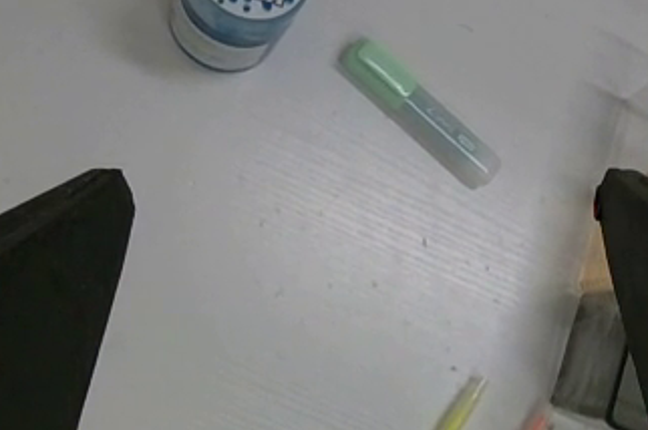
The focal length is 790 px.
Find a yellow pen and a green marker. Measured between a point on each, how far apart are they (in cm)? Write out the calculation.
Yellow pen: pixel (457, 414), depth ≈ 44.1 cm
Green marker: pixel (381, 77), depth ≈ 47.3 cm
Offset across the image ≈ 19.5 cm
Depth offset = 47.3 − 44.1 = 3.2 cm
Straight-line distance = √(offset across the image² + depth offset²) = √(19.5² + 3.2²) = 19.8 cm
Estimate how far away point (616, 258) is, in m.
0.142
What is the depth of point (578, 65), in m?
0.552
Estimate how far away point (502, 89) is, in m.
0.521
